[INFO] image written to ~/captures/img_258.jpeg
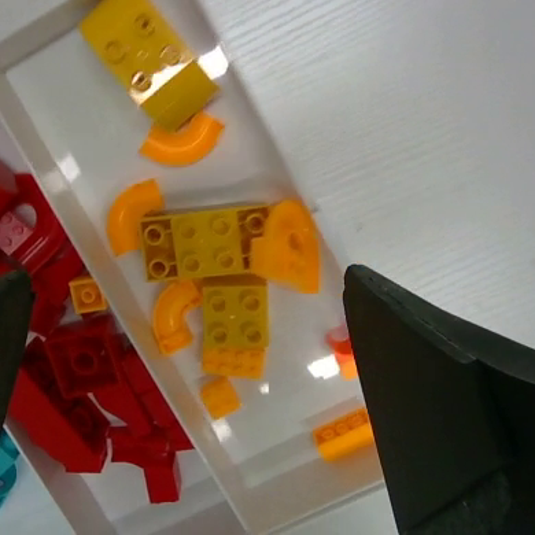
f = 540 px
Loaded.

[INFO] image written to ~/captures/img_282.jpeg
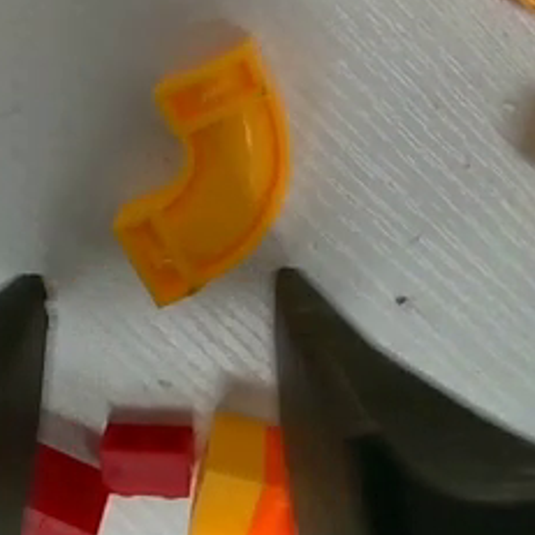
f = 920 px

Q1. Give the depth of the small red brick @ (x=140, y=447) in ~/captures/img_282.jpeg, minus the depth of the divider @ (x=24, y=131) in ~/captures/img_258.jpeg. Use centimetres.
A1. -10

